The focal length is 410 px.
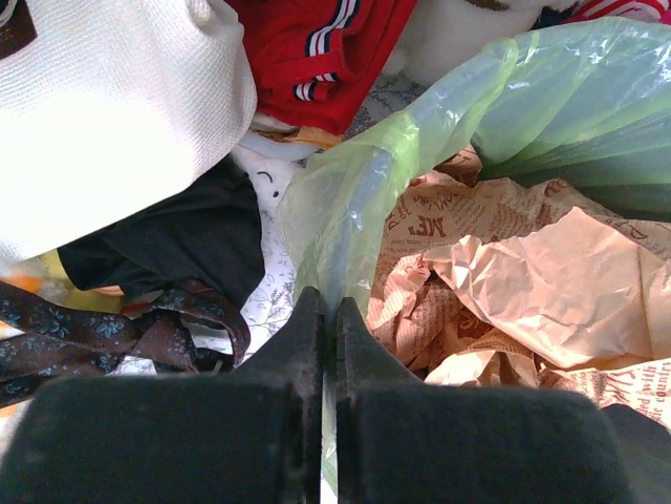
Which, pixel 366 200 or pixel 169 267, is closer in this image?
pixel 366 200

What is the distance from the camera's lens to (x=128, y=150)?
0.892 feet

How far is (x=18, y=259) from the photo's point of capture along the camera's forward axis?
1.004 ft

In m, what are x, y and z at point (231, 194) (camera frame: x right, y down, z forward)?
(-0.087, -0.055, 0.344)

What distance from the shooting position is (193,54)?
0.212m

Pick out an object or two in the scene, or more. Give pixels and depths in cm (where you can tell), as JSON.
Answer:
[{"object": "cream tote", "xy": [105, 105], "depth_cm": 25.5}, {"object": "green film", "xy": [356, 200]}]

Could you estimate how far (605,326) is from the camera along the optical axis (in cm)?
16.6

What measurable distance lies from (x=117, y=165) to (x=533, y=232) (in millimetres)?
262

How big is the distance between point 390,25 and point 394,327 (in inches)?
8.98

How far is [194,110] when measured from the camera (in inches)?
9.38

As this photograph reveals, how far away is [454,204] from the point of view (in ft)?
0.738

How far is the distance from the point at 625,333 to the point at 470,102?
11.1 cm

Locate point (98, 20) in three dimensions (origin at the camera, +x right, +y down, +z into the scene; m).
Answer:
(-0.135, -0.136, 0.231)

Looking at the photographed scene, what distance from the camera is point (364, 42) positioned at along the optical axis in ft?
0.951

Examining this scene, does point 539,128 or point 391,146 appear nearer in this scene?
point 391,146

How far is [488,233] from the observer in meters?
0.206

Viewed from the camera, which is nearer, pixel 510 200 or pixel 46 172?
pixel 510 200

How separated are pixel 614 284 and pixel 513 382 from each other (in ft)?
0.206
